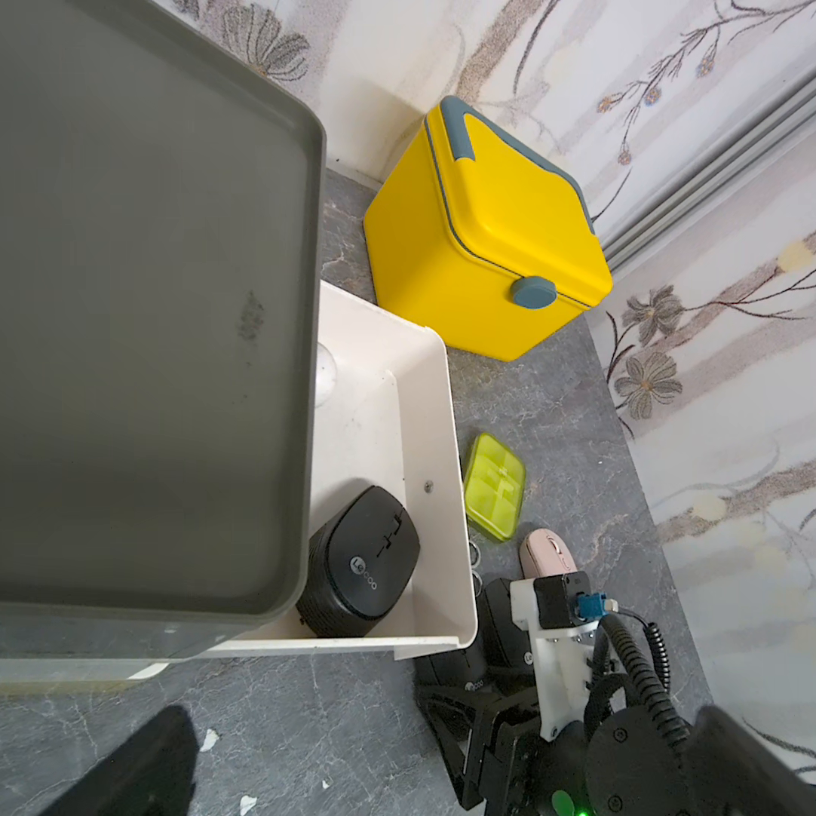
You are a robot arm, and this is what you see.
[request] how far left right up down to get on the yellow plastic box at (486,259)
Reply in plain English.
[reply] In its own frame, the gripper should go toward the yellow plastic box at (486,259) by 4.6 centimeters to the right and 2.6 centimeters up.
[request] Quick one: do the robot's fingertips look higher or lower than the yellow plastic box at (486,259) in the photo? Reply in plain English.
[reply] In the photo, the robot's fingertips appear lower than the yellow plastic box at (486,259).
